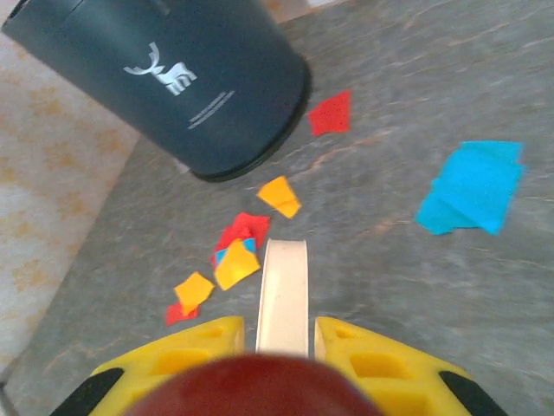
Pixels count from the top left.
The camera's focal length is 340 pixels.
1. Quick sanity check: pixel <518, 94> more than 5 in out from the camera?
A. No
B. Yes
B
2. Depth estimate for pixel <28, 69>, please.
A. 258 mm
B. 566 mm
B
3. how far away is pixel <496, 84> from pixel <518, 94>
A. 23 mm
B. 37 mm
A
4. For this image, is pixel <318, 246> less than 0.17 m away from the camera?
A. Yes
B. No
B
